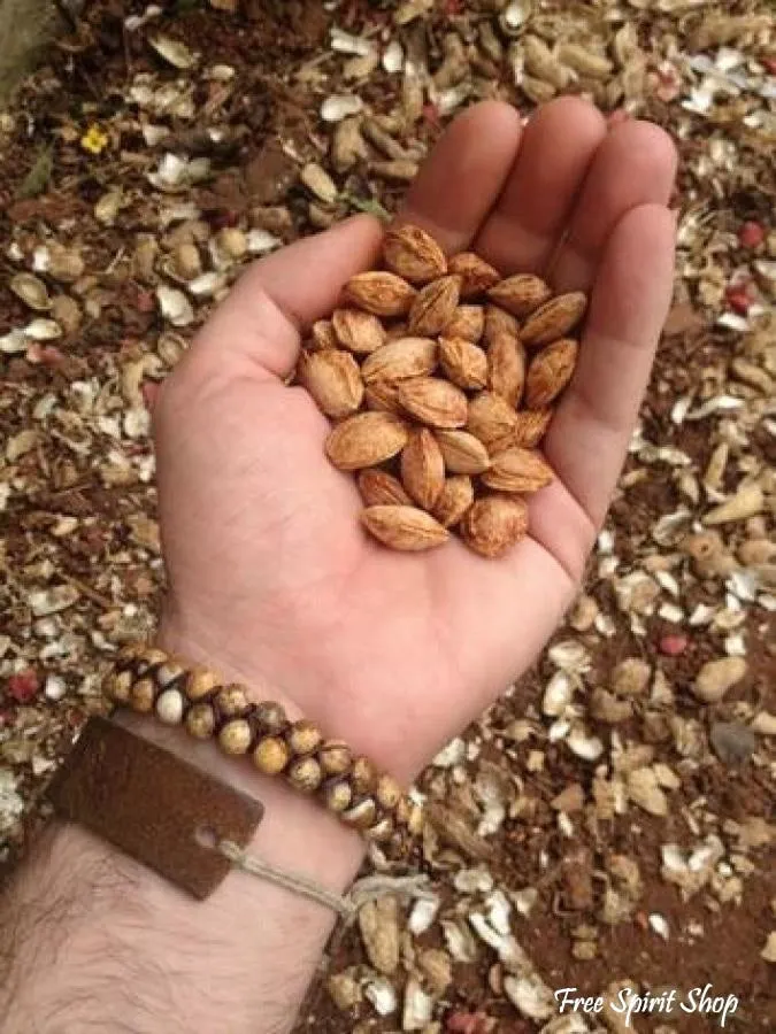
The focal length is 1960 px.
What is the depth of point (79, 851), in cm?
47.9
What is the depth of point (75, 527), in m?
0.642
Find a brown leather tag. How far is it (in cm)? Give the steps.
Location: (153, 804)
Opposite edges: (68, 756), (245, 846)
Span in the image = sqrt((245 - 68)^2 + (846 - 756)^2) = 199 px
Actual span ≈ 4.8 cm
Depth = focal length * actual span / span in the image = 1960 * 4.8 / 199 = 47.3 cm
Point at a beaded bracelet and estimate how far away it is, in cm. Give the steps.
Location: (264, 739)
Opposite edges: (117, 658), (421, 824)
Span in the image = sqrt((421 - 117)^2 + (824 - 658)^2) = 346 px
Actual span ≈ 8.4 cm
Depth = focal length * actual span / span in the image = 1960 * 8.4 / 346 = 47.6 cm
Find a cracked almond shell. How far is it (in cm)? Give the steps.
Location: (404, 527)
Opposite edges: (361, 517), (447, 538)
Span in the image = sqrt((447 - 361)^2 + (538 - 517)^2) = 89 px
Actual span ≈ 2.3 cm
Depth = focal length * actual span / span in the image = 1960 * 2.3 / 89 = 50.7 cm
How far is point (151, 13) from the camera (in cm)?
69.8
